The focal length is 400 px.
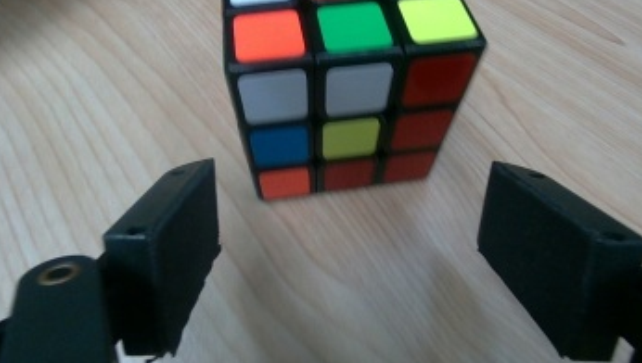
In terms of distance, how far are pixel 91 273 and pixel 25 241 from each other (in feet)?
0.27

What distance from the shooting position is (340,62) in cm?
8.2

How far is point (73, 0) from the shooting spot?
18.2 cm

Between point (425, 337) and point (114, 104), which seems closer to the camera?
point (425, 337)

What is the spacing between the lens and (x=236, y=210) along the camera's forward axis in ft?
0.42

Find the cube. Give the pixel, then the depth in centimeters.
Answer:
(347, 67), 8.3 centimeters

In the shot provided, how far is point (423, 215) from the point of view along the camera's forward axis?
12.6cm

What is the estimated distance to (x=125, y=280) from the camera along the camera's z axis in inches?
2.56

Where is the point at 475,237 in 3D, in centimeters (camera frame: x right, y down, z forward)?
(4.6, 1.7, 12.2)

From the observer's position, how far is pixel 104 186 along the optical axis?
13.1 cm

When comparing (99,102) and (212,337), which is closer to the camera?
(212,337)

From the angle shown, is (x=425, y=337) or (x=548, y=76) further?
(x=548, y=76)

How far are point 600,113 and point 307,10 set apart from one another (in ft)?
0.40

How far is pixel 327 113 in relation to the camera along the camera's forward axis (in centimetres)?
9.5

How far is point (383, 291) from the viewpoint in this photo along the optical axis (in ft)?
0.38

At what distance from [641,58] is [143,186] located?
19.5 cm

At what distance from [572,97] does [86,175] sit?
0.18 m

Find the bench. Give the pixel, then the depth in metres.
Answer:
(56, 115), 0.146 metres

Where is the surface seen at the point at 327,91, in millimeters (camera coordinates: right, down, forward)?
(1, -20, 88)
